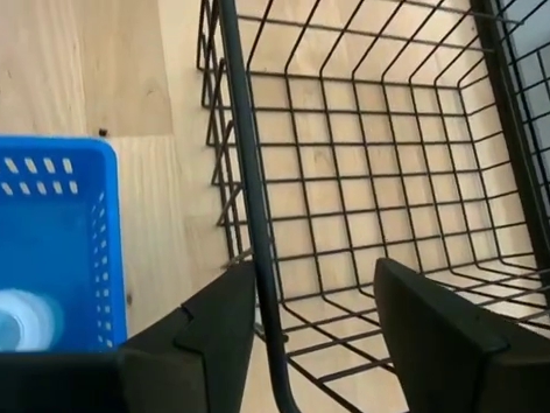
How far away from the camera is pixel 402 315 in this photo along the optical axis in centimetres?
8.5

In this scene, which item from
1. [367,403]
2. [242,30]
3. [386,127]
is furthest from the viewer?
[386,127]

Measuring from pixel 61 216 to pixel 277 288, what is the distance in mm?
128

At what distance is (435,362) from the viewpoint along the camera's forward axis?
0.235 feet

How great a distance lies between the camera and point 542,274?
0.319m

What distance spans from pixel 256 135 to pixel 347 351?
0.500 ft

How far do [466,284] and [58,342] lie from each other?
0.913 feet

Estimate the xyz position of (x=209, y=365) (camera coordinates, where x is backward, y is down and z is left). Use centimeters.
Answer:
(-6.0, 2.6, 1.1)

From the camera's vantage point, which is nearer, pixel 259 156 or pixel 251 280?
pixel 251 280

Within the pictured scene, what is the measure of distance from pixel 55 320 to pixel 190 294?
6.7 centimetres

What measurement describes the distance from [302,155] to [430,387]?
0.199 meters

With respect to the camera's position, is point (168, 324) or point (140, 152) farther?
point (140, 152)

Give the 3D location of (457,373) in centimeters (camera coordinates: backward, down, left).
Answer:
(-6.5, 2.9, -3.2)

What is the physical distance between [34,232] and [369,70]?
0.841ft

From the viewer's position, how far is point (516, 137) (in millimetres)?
334

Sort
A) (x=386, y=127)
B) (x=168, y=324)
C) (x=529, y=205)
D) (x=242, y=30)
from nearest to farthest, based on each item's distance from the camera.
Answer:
(x=168, y=324)
(x=242, y=30)
(x=386, y=127)
(x=529, y=205)

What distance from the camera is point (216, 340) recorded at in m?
0.064

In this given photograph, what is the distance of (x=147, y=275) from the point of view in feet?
0.677

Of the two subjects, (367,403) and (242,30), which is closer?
(367,403)

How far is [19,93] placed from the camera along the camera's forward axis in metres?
0.201

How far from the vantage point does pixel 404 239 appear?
278 mm

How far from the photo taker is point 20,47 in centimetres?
20.6

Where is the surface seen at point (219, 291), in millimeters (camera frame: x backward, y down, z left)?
(-82, 18, 12)
